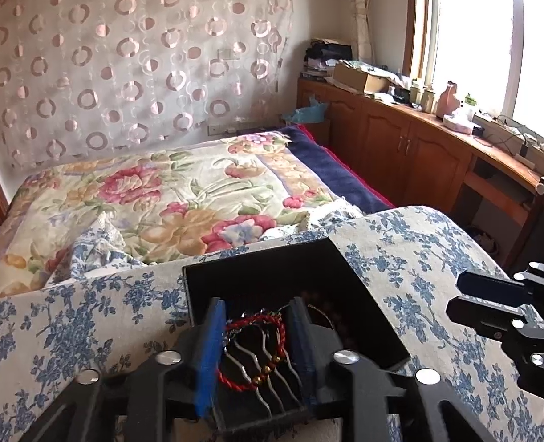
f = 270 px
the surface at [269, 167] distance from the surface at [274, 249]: 93 cm.
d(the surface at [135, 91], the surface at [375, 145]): 161 cm.
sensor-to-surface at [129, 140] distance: 172 cm.
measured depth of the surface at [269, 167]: 112 cm.
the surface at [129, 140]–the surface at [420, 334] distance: 203 cm.
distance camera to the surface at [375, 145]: 152 cm.
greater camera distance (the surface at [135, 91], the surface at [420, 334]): The surface at [135, 91].
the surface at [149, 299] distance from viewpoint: 24 cm.
